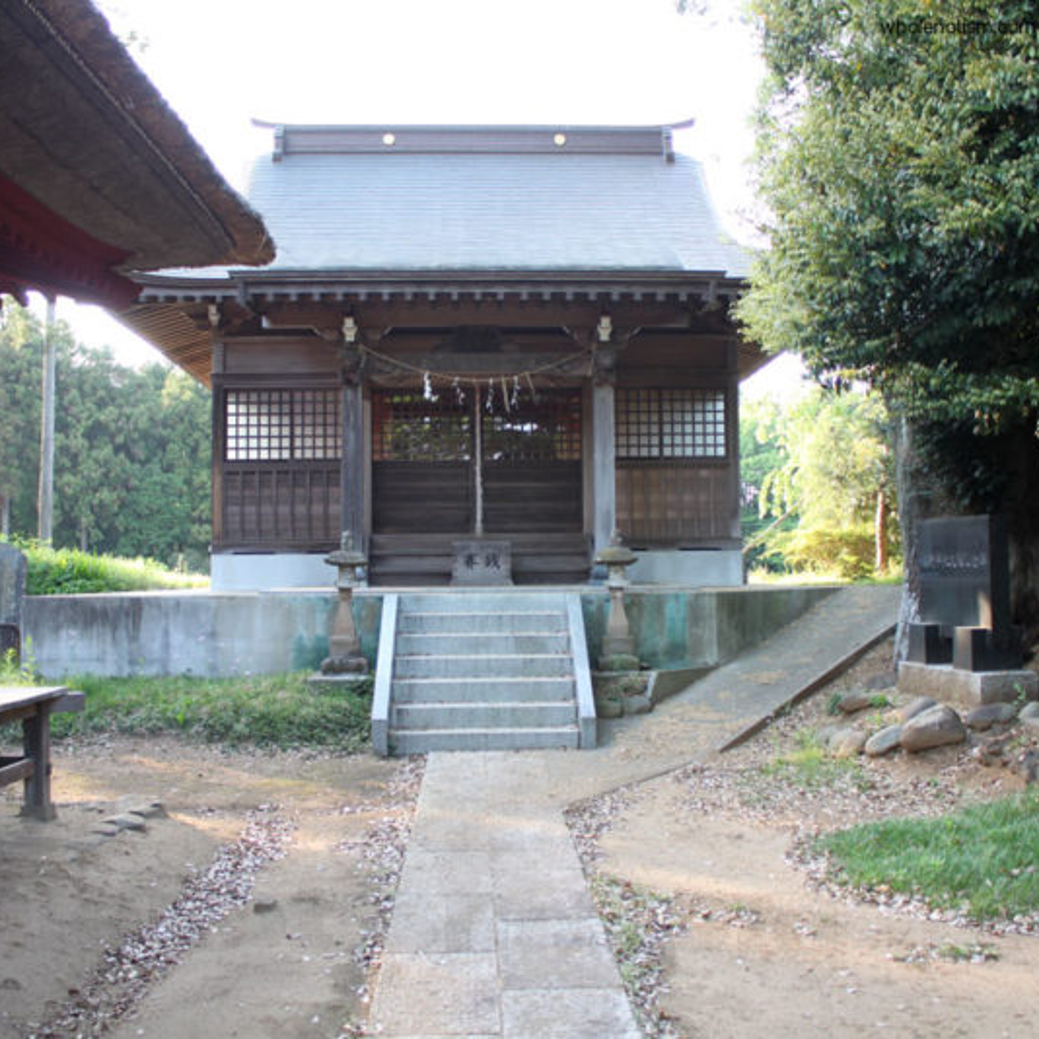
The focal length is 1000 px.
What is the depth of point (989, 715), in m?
7.309
